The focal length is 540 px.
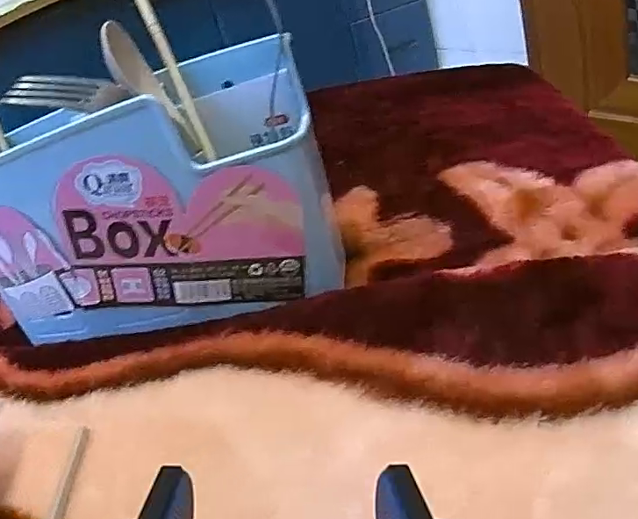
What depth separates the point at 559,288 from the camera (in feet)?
0.690

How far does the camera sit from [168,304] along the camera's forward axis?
0.818 feet

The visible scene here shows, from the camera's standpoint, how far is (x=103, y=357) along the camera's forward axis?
24.5 cm

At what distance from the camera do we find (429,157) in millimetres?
338

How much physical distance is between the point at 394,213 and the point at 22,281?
201 millimetres

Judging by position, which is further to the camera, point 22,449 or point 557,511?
point 22,449

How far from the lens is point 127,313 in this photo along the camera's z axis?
0.255 metres

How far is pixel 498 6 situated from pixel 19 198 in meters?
1.466

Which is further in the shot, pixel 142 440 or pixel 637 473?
pixel 142 440

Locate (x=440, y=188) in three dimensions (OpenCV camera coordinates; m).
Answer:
(0.069, -0.042, 0.301)

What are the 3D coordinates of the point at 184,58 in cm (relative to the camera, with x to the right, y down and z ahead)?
(-23.9, -37.8, 92.9)

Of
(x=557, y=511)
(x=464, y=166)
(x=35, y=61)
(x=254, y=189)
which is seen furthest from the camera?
(x=35, y=61)

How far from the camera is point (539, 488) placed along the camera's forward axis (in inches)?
5.59

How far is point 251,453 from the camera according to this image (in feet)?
0.586

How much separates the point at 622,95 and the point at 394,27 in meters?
0.623

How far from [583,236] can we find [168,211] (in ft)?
0.670

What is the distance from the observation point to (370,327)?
8.59 inches

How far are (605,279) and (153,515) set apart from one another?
0.198 metres

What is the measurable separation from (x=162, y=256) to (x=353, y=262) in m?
0.102

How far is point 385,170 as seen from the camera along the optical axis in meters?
0.334

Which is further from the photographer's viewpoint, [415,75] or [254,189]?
[415,75]

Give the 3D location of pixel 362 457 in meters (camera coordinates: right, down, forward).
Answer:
(0.015, 0.064, 0.167)

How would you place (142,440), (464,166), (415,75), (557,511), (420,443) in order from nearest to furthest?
(557,511), (420,443), (142,440), (464,166), (415,75)
